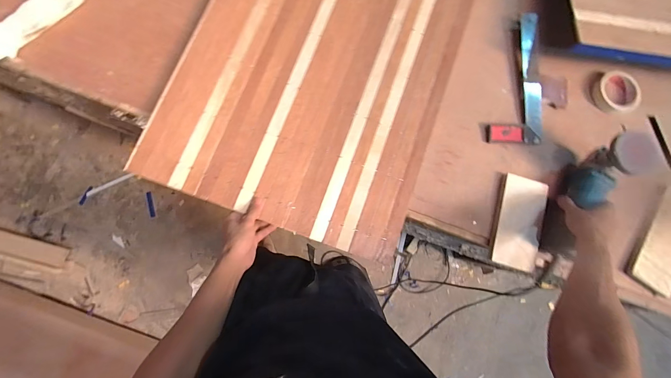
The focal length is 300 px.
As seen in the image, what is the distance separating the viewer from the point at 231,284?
481 mm

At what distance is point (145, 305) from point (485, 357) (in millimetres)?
1564

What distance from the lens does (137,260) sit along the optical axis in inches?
54.17

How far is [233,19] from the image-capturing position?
25.05 inches

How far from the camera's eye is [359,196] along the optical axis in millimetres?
604

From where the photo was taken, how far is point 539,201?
0.62 m

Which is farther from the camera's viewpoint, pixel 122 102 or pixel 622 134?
pixel 122 102

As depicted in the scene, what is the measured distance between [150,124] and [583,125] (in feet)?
3.01

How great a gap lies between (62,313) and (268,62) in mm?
1373

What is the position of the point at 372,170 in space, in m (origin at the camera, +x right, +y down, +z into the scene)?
(0.077, -0.039, 0.611)

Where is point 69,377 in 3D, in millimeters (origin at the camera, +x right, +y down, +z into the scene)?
(-889, 627, 995)

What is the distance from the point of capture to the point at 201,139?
59.1 centimetres

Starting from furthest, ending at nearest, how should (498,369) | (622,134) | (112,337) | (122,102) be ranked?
(498,369) → (112,337) → (122,102) → (622,134)

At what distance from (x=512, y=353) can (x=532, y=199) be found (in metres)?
1.11

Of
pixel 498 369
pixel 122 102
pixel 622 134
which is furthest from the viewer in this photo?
pixel 498 369

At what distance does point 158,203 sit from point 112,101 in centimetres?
90.0

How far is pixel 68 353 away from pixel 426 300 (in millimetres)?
1434

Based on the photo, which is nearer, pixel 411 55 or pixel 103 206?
pixel 411 55

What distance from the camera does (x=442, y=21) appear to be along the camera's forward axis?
67.6 centimetres

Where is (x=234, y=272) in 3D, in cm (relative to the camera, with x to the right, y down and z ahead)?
(-16.7, 13.8, 49.5)

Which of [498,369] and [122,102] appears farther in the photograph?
[498,369]

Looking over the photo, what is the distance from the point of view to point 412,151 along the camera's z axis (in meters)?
0.62

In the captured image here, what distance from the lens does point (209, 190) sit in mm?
578
